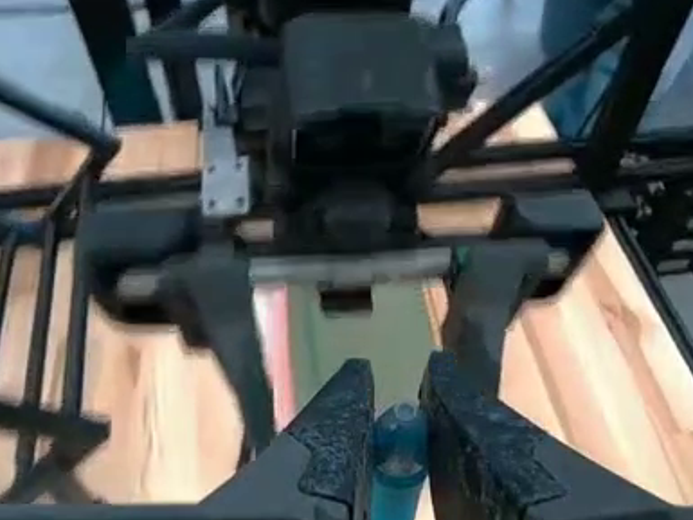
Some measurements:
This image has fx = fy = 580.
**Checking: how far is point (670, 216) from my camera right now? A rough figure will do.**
74 centimeters or so.

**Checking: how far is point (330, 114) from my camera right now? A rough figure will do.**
17 centimeters or so.

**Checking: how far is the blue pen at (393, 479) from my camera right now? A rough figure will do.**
10 centimeters or so.

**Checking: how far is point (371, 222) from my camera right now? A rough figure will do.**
21 centimeters or so.

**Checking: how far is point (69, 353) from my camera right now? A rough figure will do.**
41 centimeters or so.

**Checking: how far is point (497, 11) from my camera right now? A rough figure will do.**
251 centimeters or so.

